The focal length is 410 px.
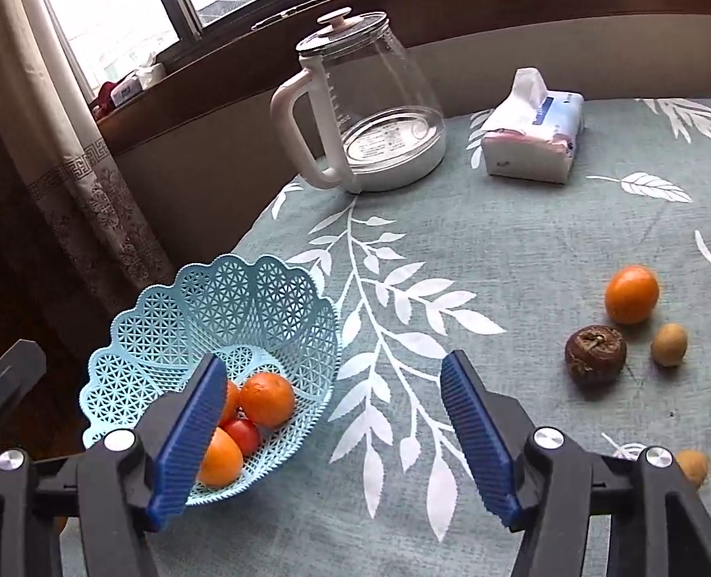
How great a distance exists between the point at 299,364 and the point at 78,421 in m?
1.711

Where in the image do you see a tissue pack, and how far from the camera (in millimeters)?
(532, 136), 347 millimeters

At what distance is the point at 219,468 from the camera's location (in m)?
0.221

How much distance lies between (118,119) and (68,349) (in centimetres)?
113.2

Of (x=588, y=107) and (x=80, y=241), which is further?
(x=80, y=241)

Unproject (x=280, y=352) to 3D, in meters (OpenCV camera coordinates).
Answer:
(-0.061, 0.053, 0.326)

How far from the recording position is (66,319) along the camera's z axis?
129.1 centimetres

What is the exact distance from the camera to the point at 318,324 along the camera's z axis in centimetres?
29.7

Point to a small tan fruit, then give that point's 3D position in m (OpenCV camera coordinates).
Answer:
[669,345], at (0.191, 0.039, 0.190)

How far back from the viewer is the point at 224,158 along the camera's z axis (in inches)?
31.60

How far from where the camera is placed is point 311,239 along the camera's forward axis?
1.398ft

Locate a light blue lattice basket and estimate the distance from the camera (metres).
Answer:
[180,333], 0.343 metres

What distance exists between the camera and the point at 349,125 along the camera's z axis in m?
0.437

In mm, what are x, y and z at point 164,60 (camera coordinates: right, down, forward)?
(-452, -538, 775)

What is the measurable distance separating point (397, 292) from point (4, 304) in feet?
5.441

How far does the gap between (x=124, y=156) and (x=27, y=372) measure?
96.9 centimetres

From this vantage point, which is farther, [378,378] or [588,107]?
[588,107]

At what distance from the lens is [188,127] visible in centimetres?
77.0

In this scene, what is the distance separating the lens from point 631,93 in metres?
0.461

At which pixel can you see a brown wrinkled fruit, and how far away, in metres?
(595, 354), 0.208 metres

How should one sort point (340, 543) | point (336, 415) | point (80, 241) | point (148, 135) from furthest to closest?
point (80, 241)
point (148, 135)
point (336, 415)
point (340, 543)

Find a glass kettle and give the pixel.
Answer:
[371,103]
